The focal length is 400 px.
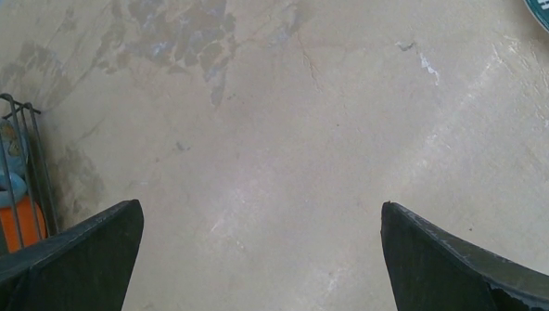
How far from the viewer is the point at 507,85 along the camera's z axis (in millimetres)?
301

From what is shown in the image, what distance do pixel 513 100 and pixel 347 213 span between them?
155 mm

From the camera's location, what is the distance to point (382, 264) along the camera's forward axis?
321mm

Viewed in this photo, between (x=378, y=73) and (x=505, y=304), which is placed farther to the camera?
(x=378, y=73)

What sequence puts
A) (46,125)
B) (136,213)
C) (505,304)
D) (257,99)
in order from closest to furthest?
(505,304) → (136,213) → (257,99) → (46,125)

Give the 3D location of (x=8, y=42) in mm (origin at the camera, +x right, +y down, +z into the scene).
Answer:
(-329, -140, 490)

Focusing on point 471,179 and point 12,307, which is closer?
point 12,307

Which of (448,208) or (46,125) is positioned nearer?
(448,208)

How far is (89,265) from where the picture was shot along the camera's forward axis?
4.23 inches

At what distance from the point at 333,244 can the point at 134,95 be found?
25.3cm

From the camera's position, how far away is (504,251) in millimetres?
293

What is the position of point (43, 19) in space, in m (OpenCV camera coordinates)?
(-0.278, -0.164, 0.474)

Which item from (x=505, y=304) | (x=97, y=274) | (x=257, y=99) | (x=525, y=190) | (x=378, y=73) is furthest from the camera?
(x=257, y=99)

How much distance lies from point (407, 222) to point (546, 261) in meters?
0.233

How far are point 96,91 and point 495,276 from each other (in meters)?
0.438

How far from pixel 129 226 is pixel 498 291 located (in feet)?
0.360

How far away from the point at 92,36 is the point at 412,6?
0.341 metres

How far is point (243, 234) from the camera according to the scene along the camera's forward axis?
0.364m

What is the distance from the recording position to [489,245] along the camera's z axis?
0.297 metres

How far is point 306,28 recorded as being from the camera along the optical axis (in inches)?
14.18

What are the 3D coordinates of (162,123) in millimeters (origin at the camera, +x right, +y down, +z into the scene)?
(-112, -32, 403)

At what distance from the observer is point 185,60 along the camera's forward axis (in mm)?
401

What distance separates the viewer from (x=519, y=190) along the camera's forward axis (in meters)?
0.293
